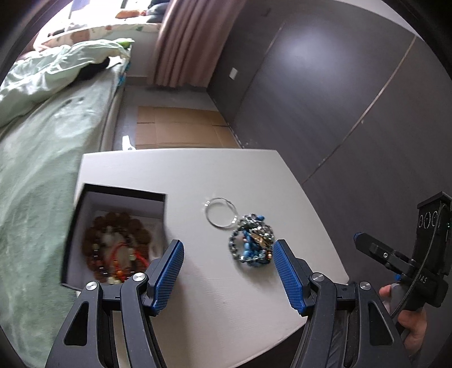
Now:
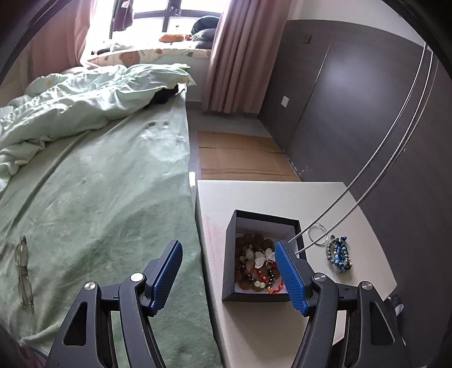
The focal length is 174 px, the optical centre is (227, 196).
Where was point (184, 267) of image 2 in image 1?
[52, 250]
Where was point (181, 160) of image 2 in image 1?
[80, 134]
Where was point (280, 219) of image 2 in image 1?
[143, 193]
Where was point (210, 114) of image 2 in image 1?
[155, 89]
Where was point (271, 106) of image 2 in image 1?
[220, 79]
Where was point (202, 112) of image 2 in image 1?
[147, 87]
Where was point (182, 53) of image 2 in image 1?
[132, 28]
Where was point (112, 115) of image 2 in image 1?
[37, 98]
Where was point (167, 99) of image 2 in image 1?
[94, 74]
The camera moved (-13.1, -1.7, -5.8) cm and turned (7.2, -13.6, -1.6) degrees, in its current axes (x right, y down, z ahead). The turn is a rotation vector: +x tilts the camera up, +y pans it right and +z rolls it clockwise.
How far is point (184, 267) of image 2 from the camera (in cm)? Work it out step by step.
In image 1: (52, 250)
Lens distortion: too large to triangulate
Estimated depth: about 22.7 cm
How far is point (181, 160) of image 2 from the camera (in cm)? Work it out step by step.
In image 1: (80, 134)
Lens distortion: too large to triangulate
Estimated depth: about 39.1 cm
